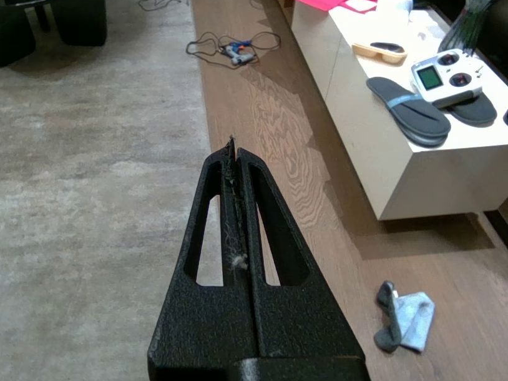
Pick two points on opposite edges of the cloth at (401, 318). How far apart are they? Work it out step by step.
True span ≈ 15.6 cm
Edge pixels: (393, 351), (408, 294)
Span in pixels = √((408 − 393)² + (351 − 294)²) = 59 px
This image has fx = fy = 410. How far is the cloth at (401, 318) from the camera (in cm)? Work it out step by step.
Distance = focal length × true span ÷ span in pixels = 410 × 15.6 ÷ 59 = 108.4 cm
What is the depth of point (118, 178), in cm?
147.8
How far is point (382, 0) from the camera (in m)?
1.35
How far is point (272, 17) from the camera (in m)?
2.22
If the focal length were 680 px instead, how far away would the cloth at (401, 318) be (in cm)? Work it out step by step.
Distance = focal length × true span ÷ span in pixels = 680 × 15.6 ÷ 59 = 179.8 cm
